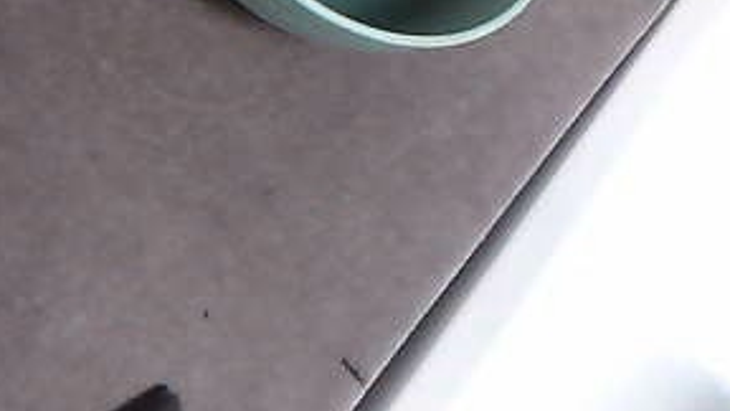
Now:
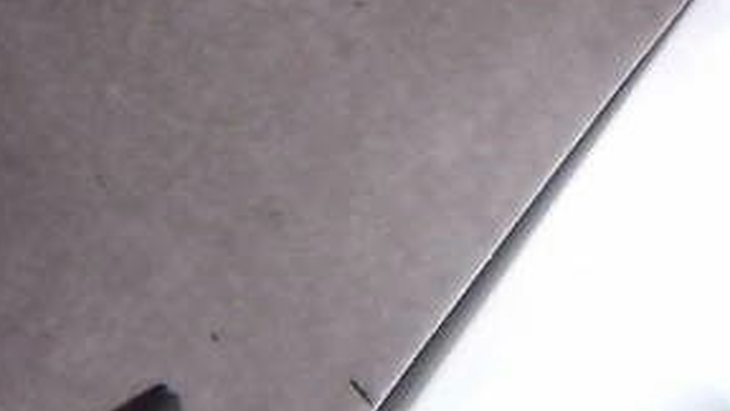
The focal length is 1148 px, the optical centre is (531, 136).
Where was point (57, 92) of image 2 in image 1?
[48, 66]
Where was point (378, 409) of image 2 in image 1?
[371, 388]
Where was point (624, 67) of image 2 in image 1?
[620, 49]
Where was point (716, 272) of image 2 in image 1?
[709, 256]
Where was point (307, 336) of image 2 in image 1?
[300, 314]
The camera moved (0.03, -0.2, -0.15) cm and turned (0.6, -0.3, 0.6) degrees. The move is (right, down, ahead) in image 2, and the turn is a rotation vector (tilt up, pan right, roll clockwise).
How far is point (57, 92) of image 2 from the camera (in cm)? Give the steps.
Match in image 1: (48, 66)
Lens distortion: small
Without the rotation = (48, 66) rotated by (-0.6, 0.3, -0.6) degrees = (55, 83)
Disparity in y = 83 − 92 = -9 px, too small to triangulate
Estimated depth ≈ 29.3 cm
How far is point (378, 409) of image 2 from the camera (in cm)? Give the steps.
Match in image 1: (371, 388)
Lens distortion: small
Without the rotation = (371, 388) rotated by (-0.6, 0.3, -0.6) degrees = (379, 402)
Disparity in y = 402 − 409 = -7 px, too small to triangulate
Estimated depth ≈ 32.9 cm
